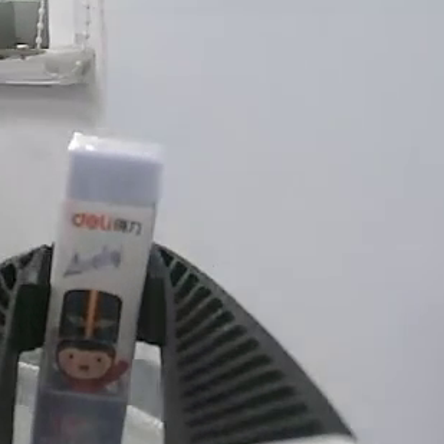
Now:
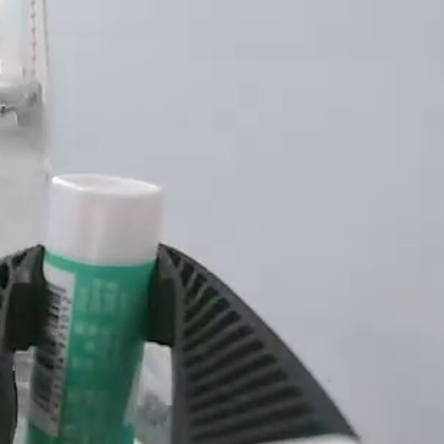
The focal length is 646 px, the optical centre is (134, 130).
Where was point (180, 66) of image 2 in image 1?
[248, 22]
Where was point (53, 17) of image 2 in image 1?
out of view
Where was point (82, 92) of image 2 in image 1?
[138, 57]
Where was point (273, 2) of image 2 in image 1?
out of view
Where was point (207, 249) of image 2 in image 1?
[277, 226]
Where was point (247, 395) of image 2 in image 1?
on the gripper
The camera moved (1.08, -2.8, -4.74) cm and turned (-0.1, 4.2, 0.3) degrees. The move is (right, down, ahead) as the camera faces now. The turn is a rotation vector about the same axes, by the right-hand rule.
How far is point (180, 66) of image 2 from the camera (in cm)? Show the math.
In image 1: (248, 22)
Lens distortion: small
Corrected for the turn = (248, 22) rotated by (0.1, -4.2, -0.3) degrees = (199, 21)
Shift in y = 21 − 66 = -45 px
Pixels from centre = 21 − 130 = -109 px
Depth = (focal length × move down − pixels from centre × move ahead) / shift = (646 × (-2.8) − (-109) × (-4.74)) / (-45) = (-1808.8 − 516.66) / (-45) = -2325.46 / (-45) = 51.7 cm
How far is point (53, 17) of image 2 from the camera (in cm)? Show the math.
In image 1: out of view, so can't triangulate
Depth by eye ≈ 61.1 cm
